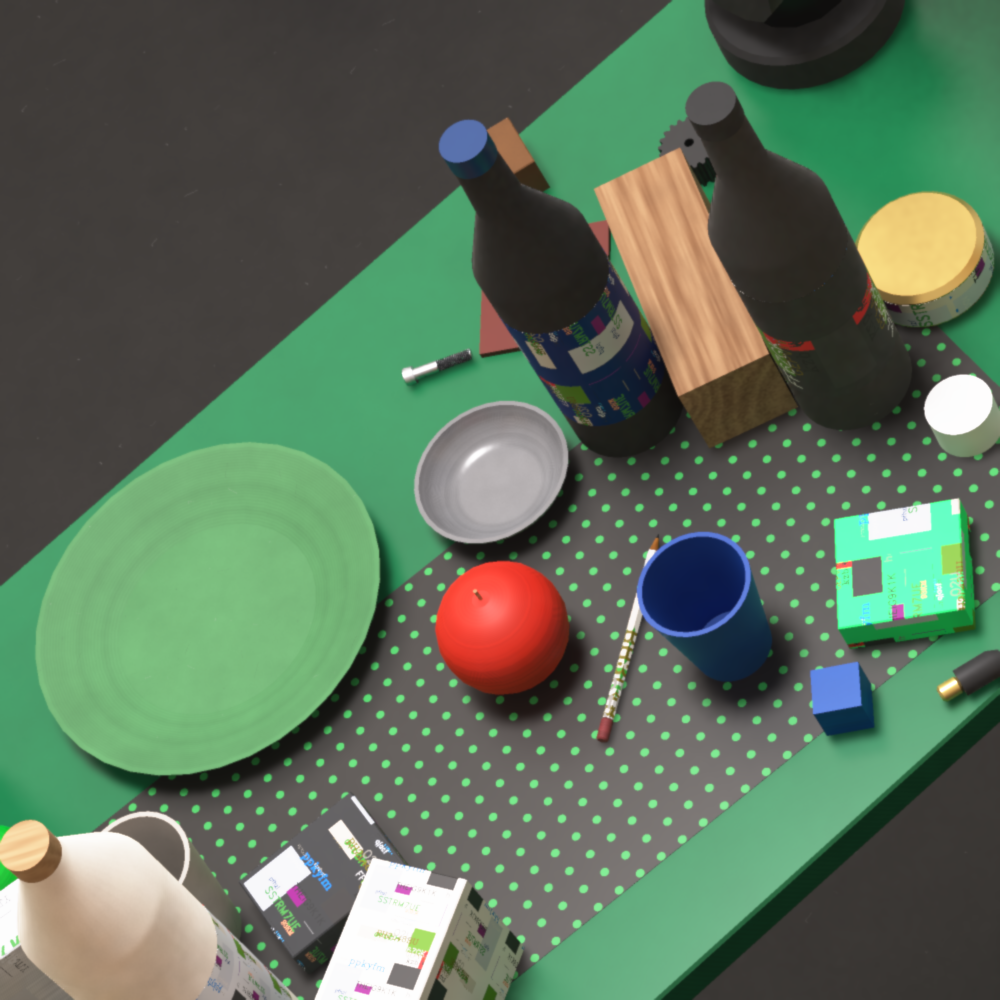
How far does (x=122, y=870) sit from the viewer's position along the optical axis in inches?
78.97

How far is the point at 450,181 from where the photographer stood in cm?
370.3

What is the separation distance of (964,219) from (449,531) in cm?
38.1

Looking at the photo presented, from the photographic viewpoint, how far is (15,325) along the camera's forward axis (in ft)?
12.511

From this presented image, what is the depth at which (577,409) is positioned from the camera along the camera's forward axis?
7.544 feet

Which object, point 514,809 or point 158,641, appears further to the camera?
point 158,641

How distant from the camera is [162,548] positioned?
2.431 meters

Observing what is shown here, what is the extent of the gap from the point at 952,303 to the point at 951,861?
947mm

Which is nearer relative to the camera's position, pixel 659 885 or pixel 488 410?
pixel 659 885

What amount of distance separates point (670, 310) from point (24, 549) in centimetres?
148.2

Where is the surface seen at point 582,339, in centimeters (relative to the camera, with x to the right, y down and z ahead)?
(5.0, -9.8, 223.3)

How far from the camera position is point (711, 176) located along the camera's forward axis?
2424 millimetres

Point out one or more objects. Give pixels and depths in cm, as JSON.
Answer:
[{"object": "block", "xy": [842, 699], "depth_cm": 216.3}, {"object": "cup", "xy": [706, 604], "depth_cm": 224.3}]

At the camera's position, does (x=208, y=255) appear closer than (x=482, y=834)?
No

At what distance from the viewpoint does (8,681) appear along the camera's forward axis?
2.428 meters

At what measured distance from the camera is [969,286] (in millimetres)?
2287

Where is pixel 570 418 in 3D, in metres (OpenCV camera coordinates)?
(0.045, -0.052, 2.321)

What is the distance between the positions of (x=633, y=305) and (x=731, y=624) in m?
0.228
